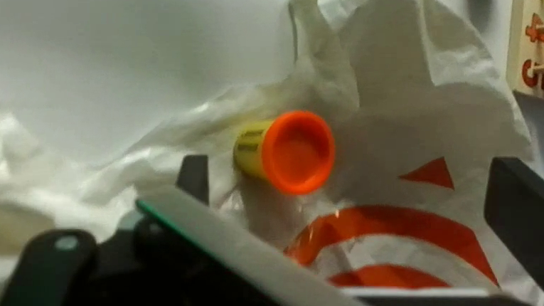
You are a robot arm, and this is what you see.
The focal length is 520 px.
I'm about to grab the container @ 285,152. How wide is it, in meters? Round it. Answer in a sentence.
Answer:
The span of the container @ 285,152 from edge to edge is 0.06 m.
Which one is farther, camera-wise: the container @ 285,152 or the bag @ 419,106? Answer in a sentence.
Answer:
Of the container @ 285,152 and the bag @ 419,106, the one farther from the camera is the bag.
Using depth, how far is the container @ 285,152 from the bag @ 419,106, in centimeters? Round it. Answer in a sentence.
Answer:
The distance of the container @ 285,152 from the bag @ 419,106 is about 11 cm.
